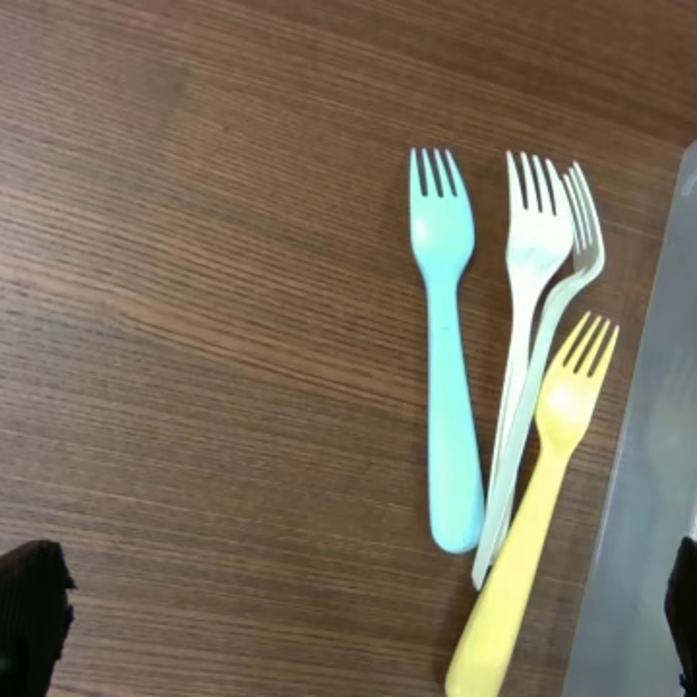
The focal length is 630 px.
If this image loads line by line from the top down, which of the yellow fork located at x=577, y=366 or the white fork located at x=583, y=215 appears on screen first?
The white fork
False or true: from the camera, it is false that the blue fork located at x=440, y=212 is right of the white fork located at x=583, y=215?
True
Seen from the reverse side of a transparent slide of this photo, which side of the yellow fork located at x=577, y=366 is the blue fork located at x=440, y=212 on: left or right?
Right
